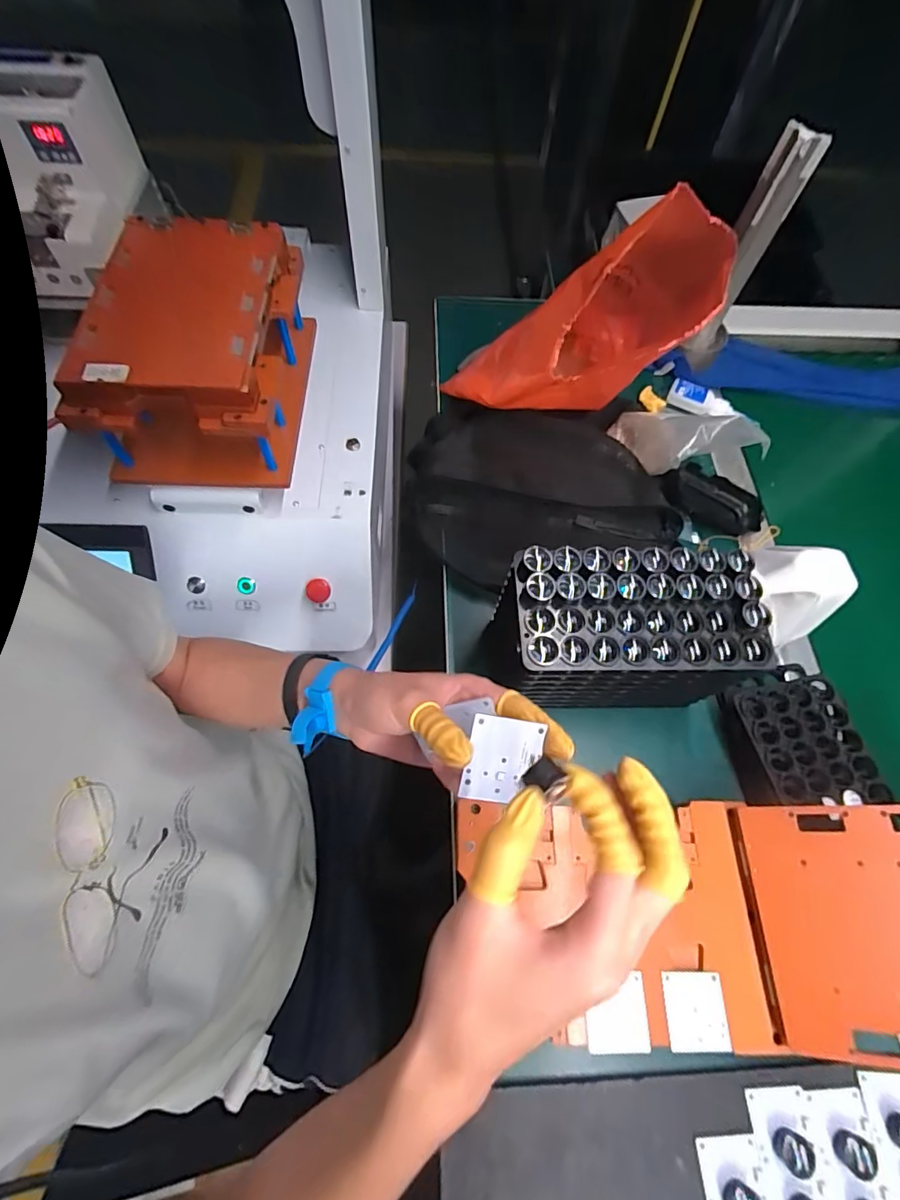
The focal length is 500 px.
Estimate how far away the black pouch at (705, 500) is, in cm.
60.2
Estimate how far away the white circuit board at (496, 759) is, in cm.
28.0
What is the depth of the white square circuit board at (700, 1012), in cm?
37.4
